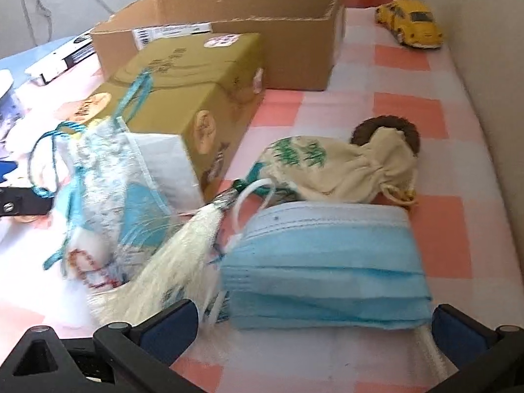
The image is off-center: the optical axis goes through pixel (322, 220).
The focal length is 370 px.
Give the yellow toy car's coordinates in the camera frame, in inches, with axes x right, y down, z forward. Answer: (3.9, -8.4, 13.3)
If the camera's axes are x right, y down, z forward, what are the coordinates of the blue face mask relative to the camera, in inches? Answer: (-0.2, 0.7, 5.6)
